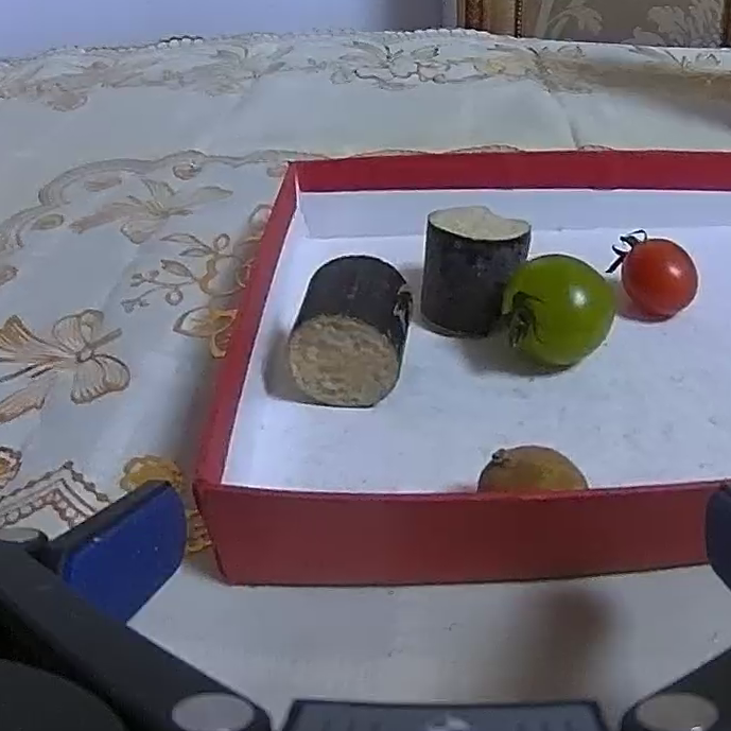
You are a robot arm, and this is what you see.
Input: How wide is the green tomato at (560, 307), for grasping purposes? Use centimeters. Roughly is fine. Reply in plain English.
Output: Measured across, the green tomato at (560, 307) comes to 4 centimeters.
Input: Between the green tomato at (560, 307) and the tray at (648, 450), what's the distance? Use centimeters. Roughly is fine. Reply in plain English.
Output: The segment joining the green tomato at (560, 307) and the tray at (648, 450) has a length of 5 centimeters.
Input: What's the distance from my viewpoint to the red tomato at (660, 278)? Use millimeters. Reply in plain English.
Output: The z-distance from the camera to the red tomato at (660, 278) is 269 millimeters.
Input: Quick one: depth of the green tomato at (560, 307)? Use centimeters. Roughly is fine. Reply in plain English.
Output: From the lens, the green tomato at (560, 307) is about 24 centimeters away.
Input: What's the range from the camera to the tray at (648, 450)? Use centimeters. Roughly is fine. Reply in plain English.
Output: Measured from the camera, the tray at (648, 450) is 22 centimeters away.
